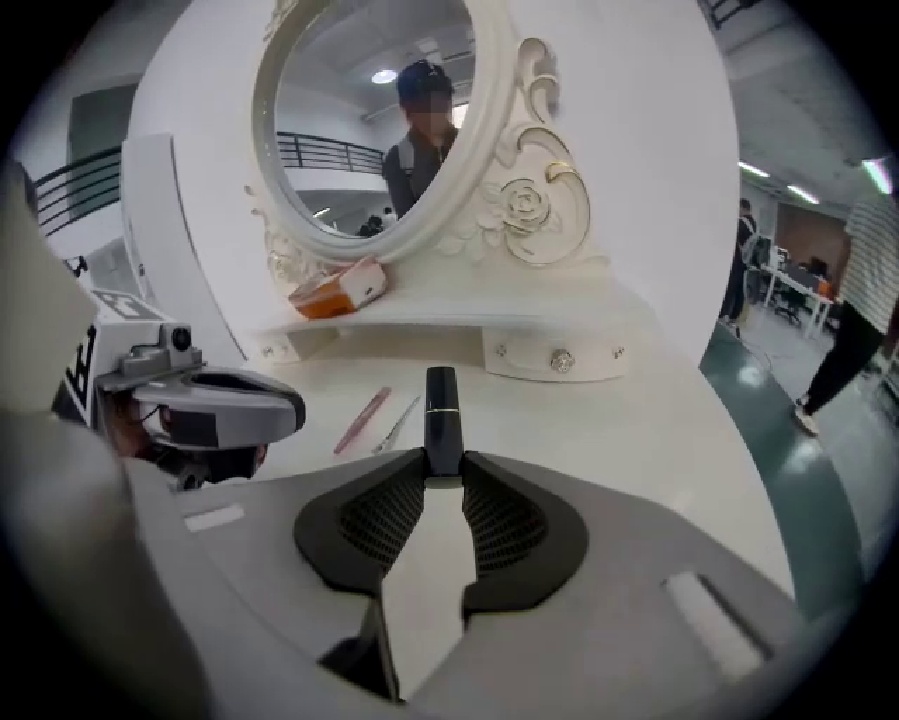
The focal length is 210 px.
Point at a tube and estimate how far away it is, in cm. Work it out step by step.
Location: (441, 412)
Endpoints: (424, 421), (460, 421)
Span in the image = 460 - 424 = 36 px
Physical span ~ 2.0 cm
Depth = focal length * physical span / span in the image = 210 * 2.0 / 36 = 11.7 cm
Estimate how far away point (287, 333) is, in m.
0.363
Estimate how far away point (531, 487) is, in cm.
6.8
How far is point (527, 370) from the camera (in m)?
0.232
